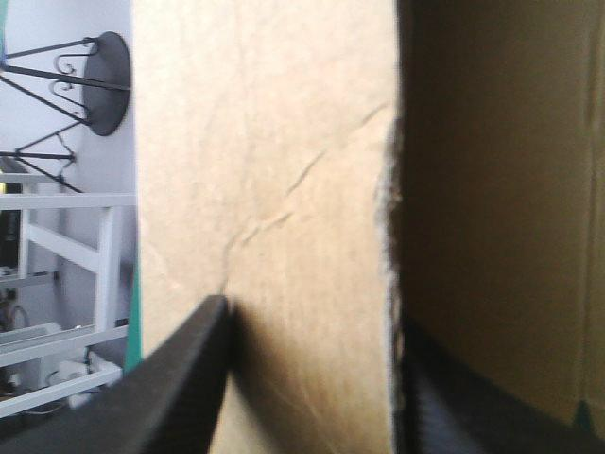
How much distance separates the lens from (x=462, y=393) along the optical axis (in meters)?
0.07

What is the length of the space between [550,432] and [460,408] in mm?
12

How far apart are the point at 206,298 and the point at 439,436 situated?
6.2 centimetres

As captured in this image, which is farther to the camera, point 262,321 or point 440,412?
point 262,321

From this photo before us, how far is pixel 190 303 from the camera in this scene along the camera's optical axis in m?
0.12

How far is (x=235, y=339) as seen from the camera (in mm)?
108

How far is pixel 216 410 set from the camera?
10.1 centimetres

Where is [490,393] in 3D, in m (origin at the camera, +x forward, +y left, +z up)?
(0.074, -0.030, -0.030)

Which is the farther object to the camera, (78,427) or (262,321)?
(262,321)

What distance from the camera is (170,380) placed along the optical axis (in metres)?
0.08

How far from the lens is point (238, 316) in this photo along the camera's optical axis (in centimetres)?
10.8

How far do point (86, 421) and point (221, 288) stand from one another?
0.05 metres

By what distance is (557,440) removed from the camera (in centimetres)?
6.0

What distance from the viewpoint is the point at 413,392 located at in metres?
0.08

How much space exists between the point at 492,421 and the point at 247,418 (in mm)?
60

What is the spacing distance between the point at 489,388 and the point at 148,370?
0.185 feet

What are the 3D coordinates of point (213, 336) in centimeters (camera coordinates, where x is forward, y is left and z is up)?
(9.5, 1.7, -2.7)

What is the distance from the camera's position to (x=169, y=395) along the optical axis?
72 mm

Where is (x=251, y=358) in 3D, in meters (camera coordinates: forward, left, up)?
(0.105, 0.010, -0.035)

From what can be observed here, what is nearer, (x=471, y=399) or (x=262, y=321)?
(x=471, y=399)
